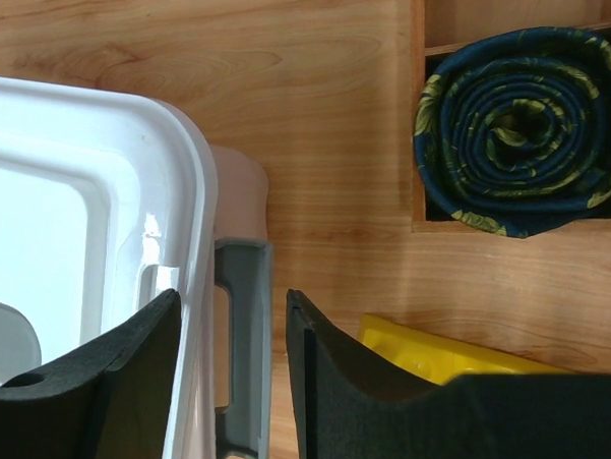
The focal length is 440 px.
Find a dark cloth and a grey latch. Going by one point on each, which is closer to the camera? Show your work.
Dark cloth: at (525, 114), depth ≈ 20.6 cm
Grey latch: at (243, 254), depth ≈ 18.3 cm
Depths: 18.3 < 20.6
Closer: grey latch
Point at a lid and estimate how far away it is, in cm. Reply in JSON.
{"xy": [18, 192], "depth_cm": 17.1}
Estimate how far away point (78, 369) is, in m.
0.078
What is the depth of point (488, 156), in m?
0.214
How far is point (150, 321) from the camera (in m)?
0.109
